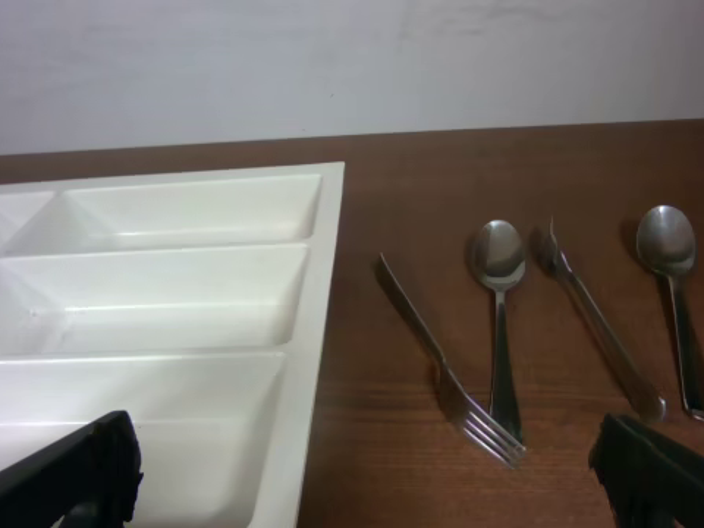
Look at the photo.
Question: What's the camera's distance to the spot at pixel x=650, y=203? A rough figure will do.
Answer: 42 centimetres, roughly.

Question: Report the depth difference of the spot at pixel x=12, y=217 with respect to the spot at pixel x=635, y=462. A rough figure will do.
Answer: My estimate is 38 centimetres.

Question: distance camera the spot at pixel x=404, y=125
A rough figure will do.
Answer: 60 centimetres or so.

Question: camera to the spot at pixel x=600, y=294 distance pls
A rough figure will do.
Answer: 34 centimetres, roughly.

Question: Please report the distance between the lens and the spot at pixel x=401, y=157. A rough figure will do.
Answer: Looks like 55 centimetres.

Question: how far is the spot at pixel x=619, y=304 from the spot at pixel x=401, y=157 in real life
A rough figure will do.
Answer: Roughly 29 centimetres.

